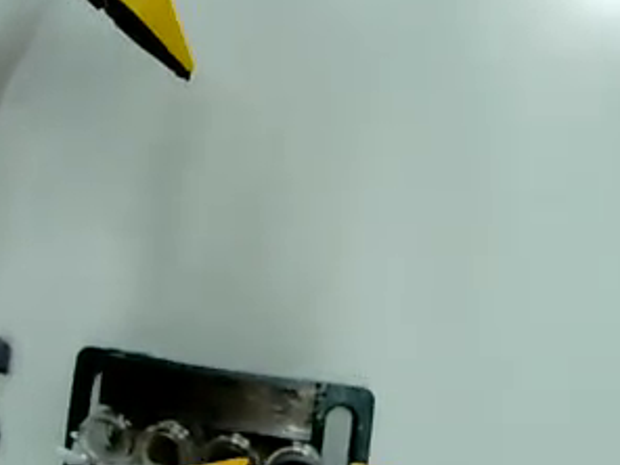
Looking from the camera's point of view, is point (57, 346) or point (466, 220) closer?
point (57, 346)

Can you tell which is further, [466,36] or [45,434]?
[466,36]

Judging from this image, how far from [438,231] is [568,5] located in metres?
0.28

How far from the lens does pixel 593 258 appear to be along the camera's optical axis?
0.747 ft

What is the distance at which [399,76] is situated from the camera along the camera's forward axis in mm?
255

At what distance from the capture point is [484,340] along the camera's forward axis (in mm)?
206

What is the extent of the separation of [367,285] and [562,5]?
31.7 cm

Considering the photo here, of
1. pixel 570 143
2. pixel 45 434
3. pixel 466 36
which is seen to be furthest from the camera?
pixel 466 36

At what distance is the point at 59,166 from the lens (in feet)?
0.71

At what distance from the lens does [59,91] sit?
0.23m

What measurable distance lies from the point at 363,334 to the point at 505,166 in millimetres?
131

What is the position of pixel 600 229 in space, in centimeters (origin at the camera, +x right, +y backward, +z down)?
(18.1, -23.5, -0.4)

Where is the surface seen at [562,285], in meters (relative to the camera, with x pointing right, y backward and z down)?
(0.142, -0.220, 0.028)

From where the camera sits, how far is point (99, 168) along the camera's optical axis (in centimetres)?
21.8

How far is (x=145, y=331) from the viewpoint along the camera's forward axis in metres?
0.19

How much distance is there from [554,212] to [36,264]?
288mm

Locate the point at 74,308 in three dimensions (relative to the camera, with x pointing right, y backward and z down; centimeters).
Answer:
(-11.4, -19.2, 3.6)

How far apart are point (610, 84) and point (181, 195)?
1.073 feet

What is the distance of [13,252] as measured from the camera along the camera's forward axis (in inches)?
7.79

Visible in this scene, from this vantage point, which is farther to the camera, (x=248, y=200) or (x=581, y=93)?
(x=581, y=93)

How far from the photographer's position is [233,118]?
23.4 centimetres

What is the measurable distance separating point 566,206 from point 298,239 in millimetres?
164

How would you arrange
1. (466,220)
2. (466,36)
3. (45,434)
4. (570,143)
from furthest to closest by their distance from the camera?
(466,36)
(570,143)
(466,220)
(45,434)
